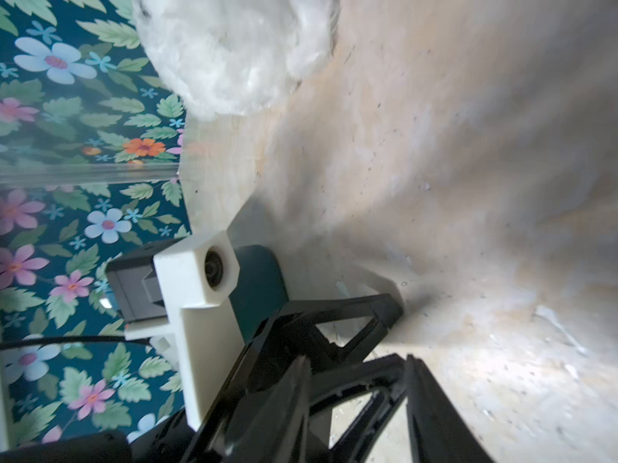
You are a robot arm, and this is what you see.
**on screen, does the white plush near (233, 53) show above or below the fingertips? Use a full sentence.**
The white plush near (233, 53) appears above the fingertips in the picture.

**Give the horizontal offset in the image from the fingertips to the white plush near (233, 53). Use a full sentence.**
Measured sideways from the fingers, the position of the white plush near (233, 53) is 7.2 cm to the left.

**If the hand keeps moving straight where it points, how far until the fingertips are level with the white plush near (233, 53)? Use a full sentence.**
The axial distance from the jaws to the white plush near (233, 53) is 12.4 cm.

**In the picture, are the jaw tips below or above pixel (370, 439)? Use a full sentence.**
The jaw tips appear above pixel (370, 439) in the picture.

